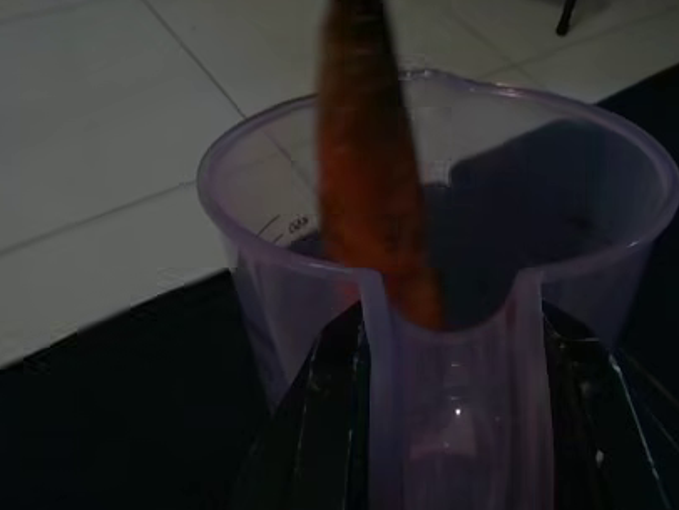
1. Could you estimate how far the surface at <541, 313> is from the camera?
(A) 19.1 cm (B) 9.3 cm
B
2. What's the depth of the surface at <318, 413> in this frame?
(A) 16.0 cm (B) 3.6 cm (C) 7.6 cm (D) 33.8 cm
C
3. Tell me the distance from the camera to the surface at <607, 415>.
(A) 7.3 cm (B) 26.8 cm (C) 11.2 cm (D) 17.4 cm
A
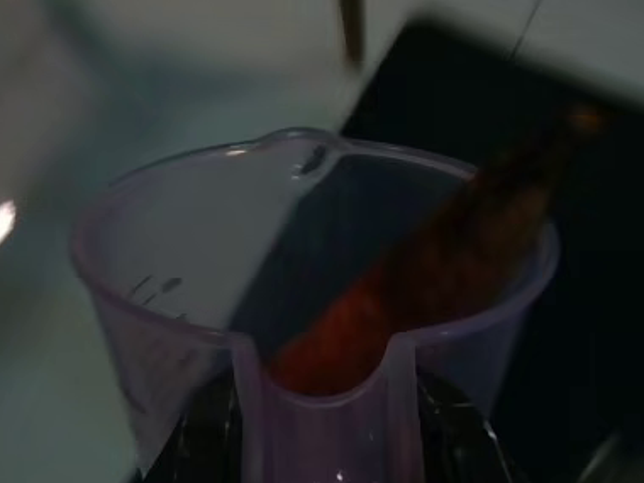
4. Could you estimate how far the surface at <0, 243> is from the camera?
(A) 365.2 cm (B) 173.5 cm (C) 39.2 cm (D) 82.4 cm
D
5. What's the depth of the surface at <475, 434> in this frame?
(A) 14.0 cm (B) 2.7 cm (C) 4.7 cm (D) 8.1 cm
D
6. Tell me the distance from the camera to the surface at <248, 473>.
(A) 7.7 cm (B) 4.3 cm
A
